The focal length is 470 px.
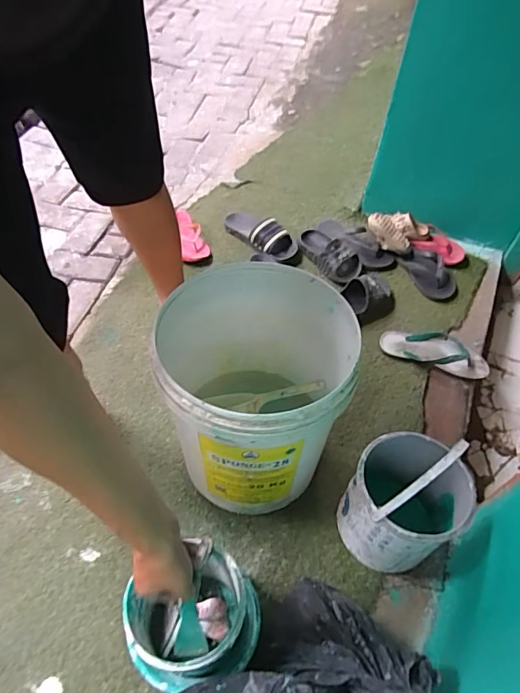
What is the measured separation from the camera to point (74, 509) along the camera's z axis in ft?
2.888

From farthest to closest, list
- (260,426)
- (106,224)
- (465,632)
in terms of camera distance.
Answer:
1. (106,224)
2. (465,632)
3. (260,426)

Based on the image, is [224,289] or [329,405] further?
[224,289]

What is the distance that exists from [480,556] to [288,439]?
0.403 m

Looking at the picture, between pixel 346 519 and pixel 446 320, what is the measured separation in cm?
66.9

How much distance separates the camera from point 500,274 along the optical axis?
1.440 meters

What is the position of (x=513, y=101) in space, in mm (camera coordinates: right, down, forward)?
(665, -638, 1293)

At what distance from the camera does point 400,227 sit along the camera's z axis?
1.441 meters

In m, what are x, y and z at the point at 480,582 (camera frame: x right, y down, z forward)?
(0.337, 0.360, 0.702)

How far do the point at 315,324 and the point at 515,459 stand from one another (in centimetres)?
62.2

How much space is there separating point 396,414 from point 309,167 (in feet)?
3.786

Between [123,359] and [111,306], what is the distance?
0.204 meters

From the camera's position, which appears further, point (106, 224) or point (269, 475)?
point (106, 224)

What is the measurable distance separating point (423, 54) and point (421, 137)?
7.81 inches

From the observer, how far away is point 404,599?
31.77 inches

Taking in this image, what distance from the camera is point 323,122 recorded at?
224.1 centimetres

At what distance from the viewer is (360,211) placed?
156.9 centimetres

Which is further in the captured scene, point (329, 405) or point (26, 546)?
point (26, 546)

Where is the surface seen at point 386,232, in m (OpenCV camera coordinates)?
(0.369, -0.329, 1.406)

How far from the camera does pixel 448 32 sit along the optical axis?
128.2cm

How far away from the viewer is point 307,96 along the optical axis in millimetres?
2408

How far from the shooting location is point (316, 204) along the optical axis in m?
1.639

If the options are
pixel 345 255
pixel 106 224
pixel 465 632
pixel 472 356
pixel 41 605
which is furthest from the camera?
pixel 106 224
